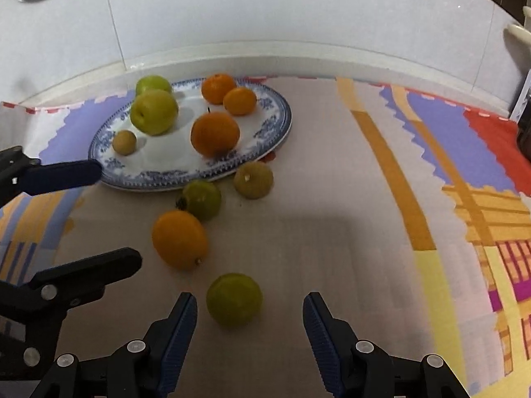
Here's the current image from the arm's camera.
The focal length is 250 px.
Prompt: Is the green fruit near column 233, row 298 too wide for fingers limited to a 5 centimetres opening? Answer yes or no.
Response: no

Prompt: Is the cloth near column 407, row 207 sitting left or right of the green fruit near column 233, row 298 in the photo?
Response: right

Prompt: Right or left? Which way must the blue-and-white patterned plate near column 165, row 162 be moved for it to appear horizontally centred in the photo?
Response: right

Prompt: Which is it for the blue-and-white patterned plate near column 165, row 162 to reach the green fruit near column 233, row 298: farther from the camera, or closer to it?
Response: closer

Prompt: The green fruit near column 233, row 298 won't move. To reach it, does the cloth near column 407, row 207 go up or down in the image?
Response: down

Prompt: Up or down: where is the green fruit near column 233, row 298 in the image relative to the blue-and-white patterned plate near column 165, row 162?
Response: down

Prompt: Quick one: is the cloth near column 407, row 207 farther from the lens than the green fruit near column 233, row 298, or closer?
Response: farther

